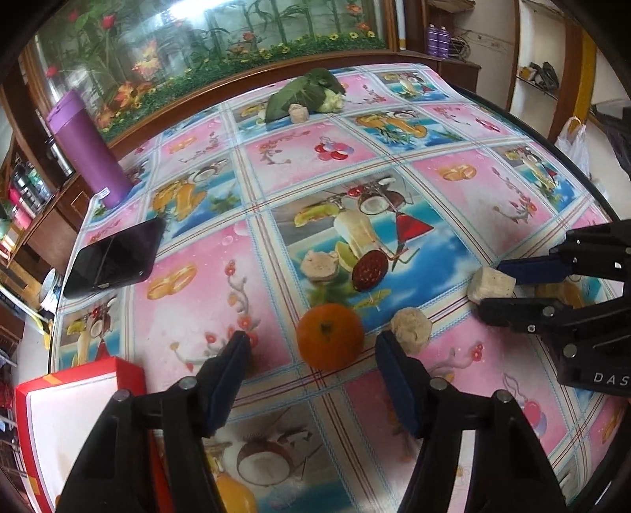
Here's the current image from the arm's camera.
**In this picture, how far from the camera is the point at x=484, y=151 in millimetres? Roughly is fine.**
222 millimeters.

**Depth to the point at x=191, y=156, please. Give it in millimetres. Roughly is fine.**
308 millimeters.

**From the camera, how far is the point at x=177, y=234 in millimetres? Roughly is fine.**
210 millimeters.

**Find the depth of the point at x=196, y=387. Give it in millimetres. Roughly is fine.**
71 millimeters.

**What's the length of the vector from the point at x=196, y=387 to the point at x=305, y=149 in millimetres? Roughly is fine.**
260 millimeters.

